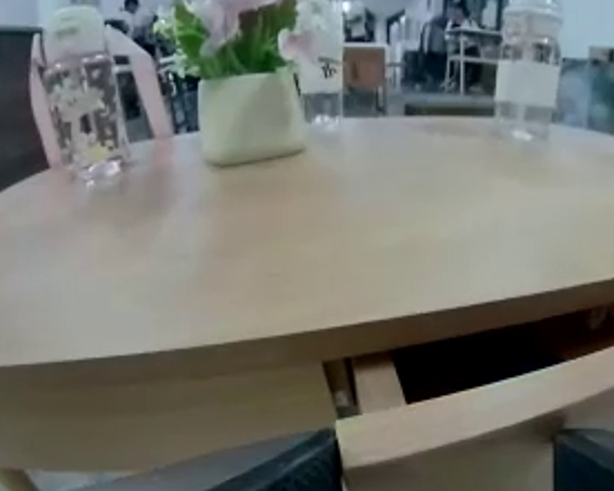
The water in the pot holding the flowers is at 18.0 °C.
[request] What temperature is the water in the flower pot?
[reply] 18.0 °C
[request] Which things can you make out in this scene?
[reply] I can see a round-edged wooden table with an open drawer, clear bottles, a pale pot of pink flowers, a pink chair and dark gripper fingers, with blurry furniture behind.
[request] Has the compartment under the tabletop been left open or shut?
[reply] The drawer under the tabletop is open.
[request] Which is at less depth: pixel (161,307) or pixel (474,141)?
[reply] pixel (161,307)
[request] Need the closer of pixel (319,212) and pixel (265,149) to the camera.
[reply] pixel (319,212)
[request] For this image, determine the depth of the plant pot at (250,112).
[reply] approx. 29.9 centimeters
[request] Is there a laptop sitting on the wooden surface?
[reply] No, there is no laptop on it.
